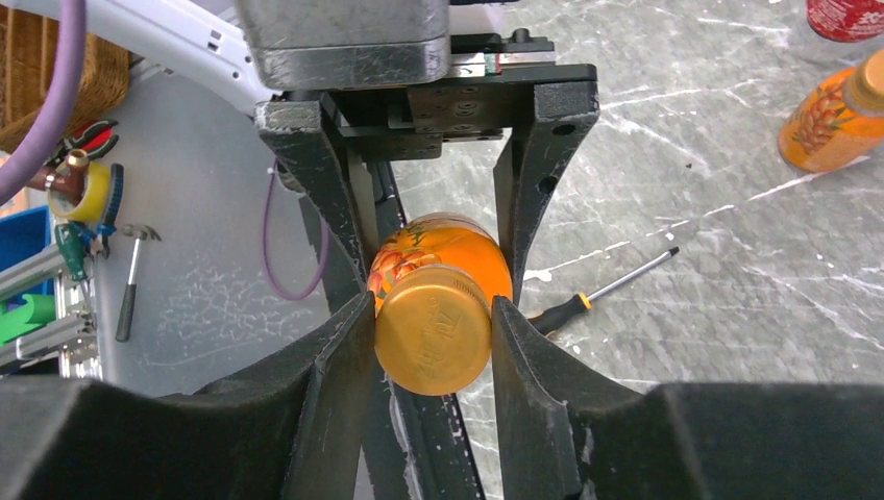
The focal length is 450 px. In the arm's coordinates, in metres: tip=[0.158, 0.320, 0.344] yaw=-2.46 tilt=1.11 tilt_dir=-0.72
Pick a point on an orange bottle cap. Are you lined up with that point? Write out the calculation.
Orange bottle cap: pixel (434, 315)
Spot straight below the gripper: (432, 304)
Error right in the image: about 0.005 m
Error up in the image: about -0.004 m
Image right, in the arm's axes = (cos(yaw), sin(yaw)) = (cos(-2.46), sin(-2.46)) = (-0.777, -0.630)
Image up, in the arm's axes = (-sin(yaw), cos(yaw)) = (0.630, -0.777)
Move = error right * image right + error up * image up = 0.005 * (-0.777, -0.630) + (-0.004) * (0.630, -0.777) = (-0.006, 0.000) m
Target = tip + move = (0.158, 0.320) + (-0.006, 0.000) = (0.152, 0.320) m
Distance to move = sqrt((-0.006)^2 + 0.000^2) = 0.006 m
Lined up (within 0.02 m)? 0.006 < 0.02, so yes
